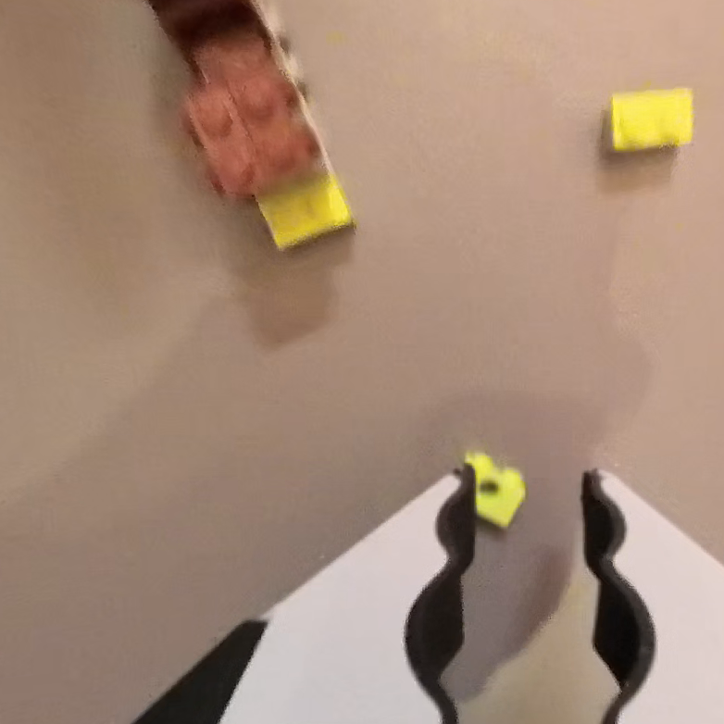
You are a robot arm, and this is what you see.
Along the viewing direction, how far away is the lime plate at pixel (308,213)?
The camera is 0.167 meters from the lime plate at pixel (308,213).
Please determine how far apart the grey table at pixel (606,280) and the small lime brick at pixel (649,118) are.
0.033 meters
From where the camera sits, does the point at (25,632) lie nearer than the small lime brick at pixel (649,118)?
Nope
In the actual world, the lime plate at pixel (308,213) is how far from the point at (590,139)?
It's about 0.061 meters.
